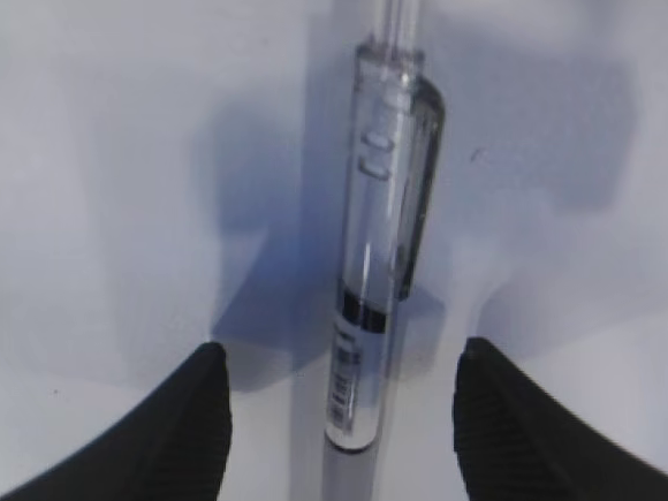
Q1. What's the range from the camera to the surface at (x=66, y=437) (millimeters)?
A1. 135 millimeters.

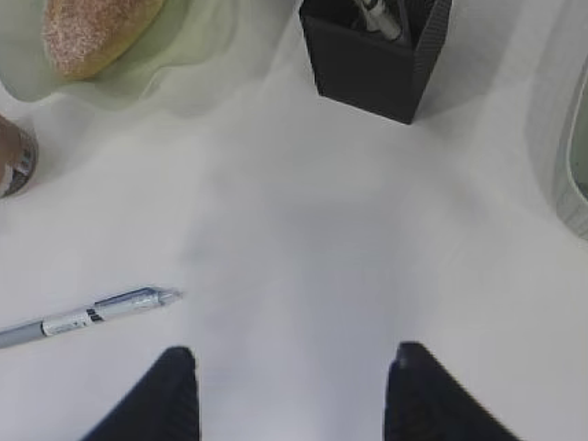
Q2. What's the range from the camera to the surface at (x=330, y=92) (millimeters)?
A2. 481 millimeters.

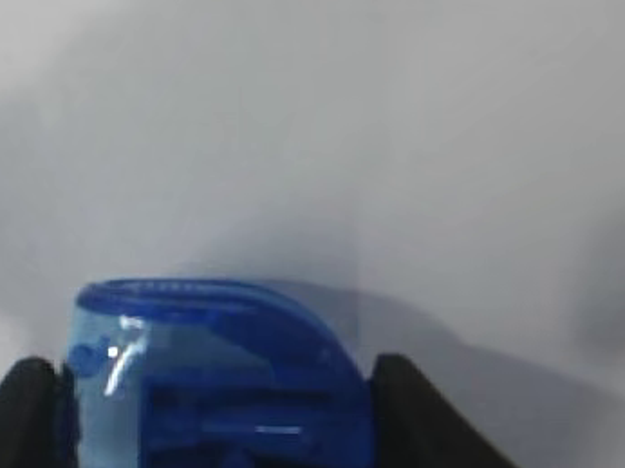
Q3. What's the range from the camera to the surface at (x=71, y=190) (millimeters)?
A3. 127 millimeters.

